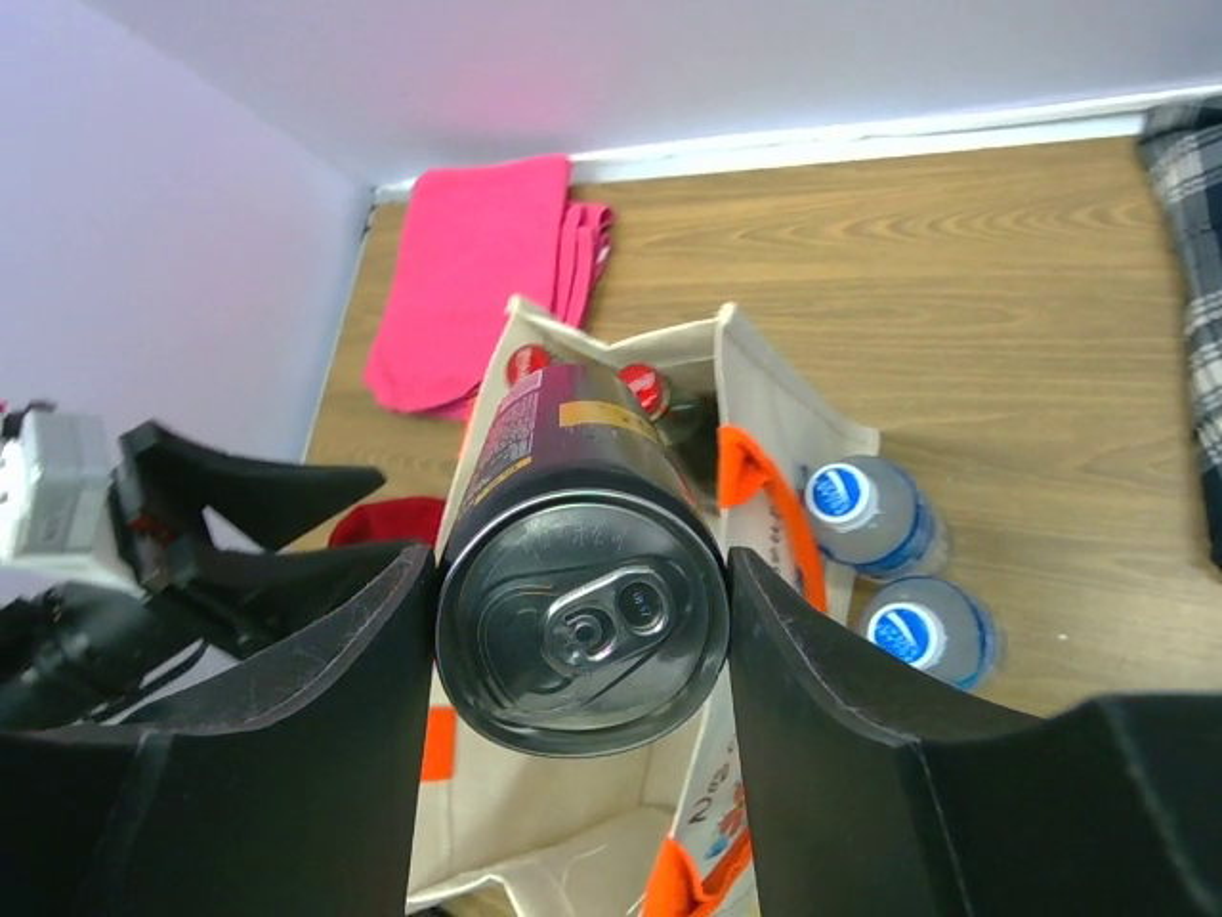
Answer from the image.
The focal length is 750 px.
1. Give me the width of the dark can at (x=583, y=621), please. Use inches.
1.9
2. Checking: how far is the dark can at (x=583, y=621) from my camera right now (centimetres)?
13.2
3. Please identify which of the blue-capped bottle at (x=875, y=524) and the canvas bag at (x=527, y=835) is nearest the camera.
blue-capped bottle
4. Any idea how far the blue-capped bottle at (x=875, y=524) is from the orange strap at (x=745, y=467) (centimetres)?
8.0
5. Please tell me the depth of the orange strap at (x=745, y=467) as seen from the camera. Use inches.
13.4
